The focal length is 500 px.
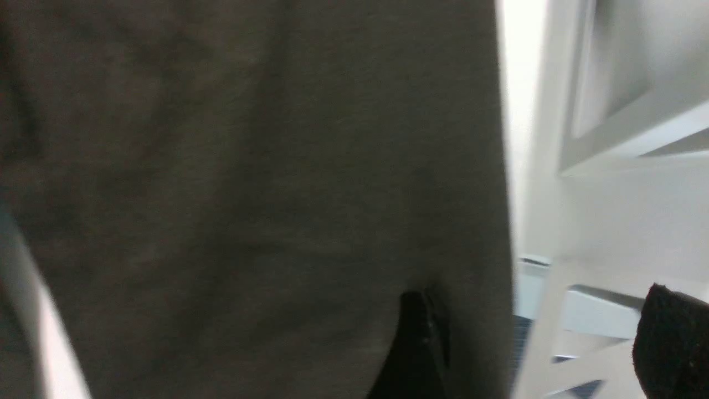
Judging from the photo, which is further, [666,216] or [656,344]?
[666,216]

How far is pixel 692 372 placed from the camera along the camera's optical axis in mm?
104

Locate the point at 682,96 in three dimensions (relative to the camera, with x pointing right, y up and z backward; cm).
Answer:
(14.0, 4.7, -21.7)

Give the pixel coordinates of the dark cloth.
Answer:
(248,194)

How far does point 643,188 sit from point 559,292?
90 mm

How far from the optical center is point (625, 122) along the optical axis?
26.7cm

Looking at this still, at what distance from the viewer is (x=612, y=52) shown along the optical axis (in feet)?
1.077

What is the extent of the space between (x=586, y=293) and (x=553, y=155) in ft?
0.326

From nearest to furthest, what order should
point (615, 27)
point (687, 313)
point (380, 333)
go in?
point (687, 313), point (380, 333), point (615, 27)

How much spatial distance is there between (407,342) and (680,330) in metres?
0.061

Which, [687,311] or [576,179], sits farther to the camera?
[576,179]

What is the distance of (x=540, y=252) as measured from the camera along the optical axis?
1.190 feet

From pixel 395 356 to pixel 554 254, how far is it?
0.993ft

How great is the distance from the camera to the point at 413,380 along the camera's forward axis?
0.276 ft

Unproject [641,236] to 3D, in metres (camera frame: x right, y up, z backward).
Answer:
(0.193, -0.021, -0.341)

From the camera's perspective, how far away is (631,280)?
0.345m

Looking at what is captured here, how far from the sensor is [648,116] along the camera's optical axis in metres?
0.243

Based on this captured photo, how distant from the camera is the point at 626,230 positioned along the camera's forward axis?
1.132 ft
